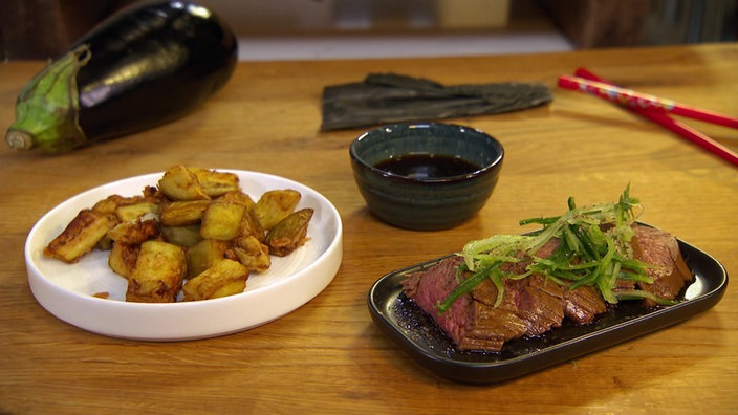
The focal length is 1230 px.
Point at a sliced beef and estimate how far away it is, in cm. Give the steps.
Pixel: (535, 296)
Edges: (424, 310), (688, 268)
Apparent size = √((688 − 424)² + (310 − 268)²) = 267 px
Physical size ≈ 16.7 cm
Distance = focal length × physical size ÷ apparent size = 1230 × 16.7 ÷ 267 = 76.9 cm
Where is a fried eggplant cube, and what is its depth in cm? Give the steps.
Pixel: (80, 236)
Edges: (50, 257), (113, 215)
Apparent size = √((113 − 50)² + (257 − 215)²) = 76 px
Physical size ≈ 5.2 cm
Distance = focal length × physical size ÷ apparent size = 1230 × 5.2 ÷ 76 = 84.2 cm
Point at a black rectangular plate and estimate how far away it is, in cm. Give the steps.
Pixel: (541, 347)
Edges: (384, 331), (720, 297)
Apparent size = √((720 − 384)² + (331 − 297)²) = 338 px
Physical size ≈ 21.0 cm
Distance = focal length × physical size ÷ apparent size = 1230 × 21.0 ÷ 338 = 76.4 cm
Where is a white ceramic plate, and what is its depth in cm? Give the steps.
Pixel: (189, 314)
Edges: (31, 283), (340, 261)
Apparent size = √((340 − 31)² + (283 − 261)²) = 310 px
Physical size ≈ 20.3 cm
Distance = focal length × physical size ÷ apparent size = 1230 × 20.3 ÷ 310 = 80.5 cm
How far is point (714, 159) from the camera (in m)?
1.066
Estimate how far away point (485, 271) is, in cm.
76.9
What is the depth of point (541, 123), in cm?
116.2
